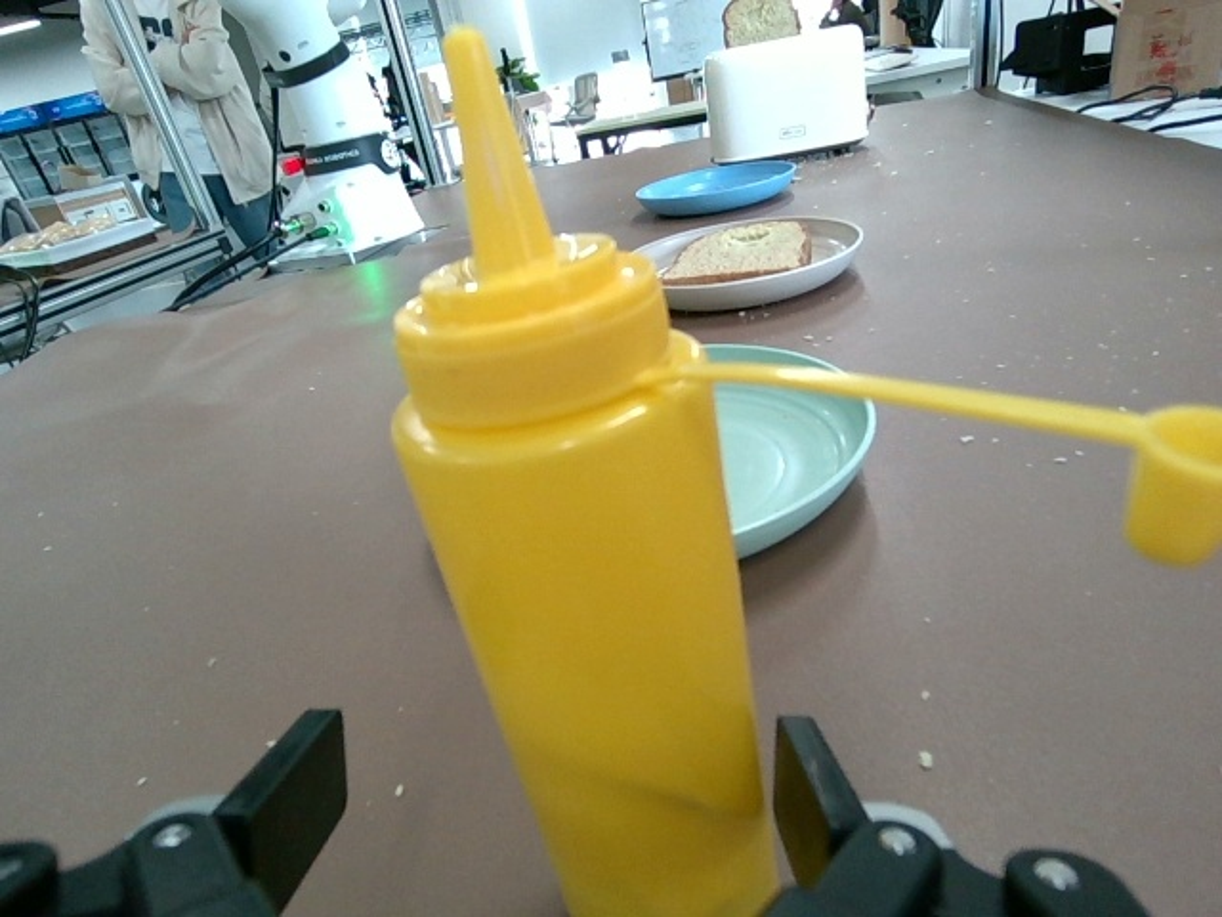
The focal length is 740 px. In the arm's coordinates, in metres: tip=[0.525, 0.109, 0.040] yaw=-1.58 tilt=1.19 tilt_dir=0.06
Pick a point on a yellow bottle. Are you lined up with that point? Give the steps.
Yellow bottle: pixel (566, 476)
Where the gripper would land if lowered straight down: (610, 859)
Offset right in the image: about 0.020 m (measured in the arm's xy plane; from this camera angle, the point appears left of the landing spot)
Offset up in the image: about -0.038 m (measured in the arm's xy plane; from this camera angle, the point appears above the landing spot)
Image right, in the arm's axes = (cos(yaw), sin(yaw)) = (cos(-1.58), sin(-1.58)) = (-0.009, -1.000)
Image up, in the arm's axes = (-sin(yaw), cos(yaw)) = (1.000, -0.009)
Move = offset right * image right + offset up * image up = 0.020 * (-0.009, -1.000) + (-0.038) * (1.000, -0.009) = (-0.038, -0.020) m
New position = tip + move = (0.525, 0.109) + (-0.038, -0.020) = (0.487, 0.089) m
Length of the move = sqrt((-0.038)^2 + (-0.020)^2) = 0.043 m
Lined up (within 0.02 m)? 0.043 >= 0.02, so no
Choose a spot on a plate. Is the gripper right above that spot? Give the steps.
Plate: pixel (795, 447)
Where the gripper would land if lowered straight down: (610, 859)
Offset right in the image: about 0.088 m
Offset up in the image: about 0.182 m
Image right, in the arm's axes = (cos(yaw), sin(yaw)) = (cos(-1.58), sin(-1.58)) = (-0.009, -1.000)
Image up, in the arm's axes = (-sin(yaw), cos(yaw)) = (1.000, -0.009)
Move = offset right * image right + offset up * image up = 0.088 * (-0.009, -1.000) + 0.182 * (1.000, -0.009) = (0.181, -0.090) m
New position = tip + move = (0.525, 0.109) + (0.181, -0.090) = (0.706, 0.019) m
Length of the move = sqrt(0.181^2 + (-0.090)^2) = 0.202 m
Lined up (within 0.02 m)? 0.202 >= 0.02, so no
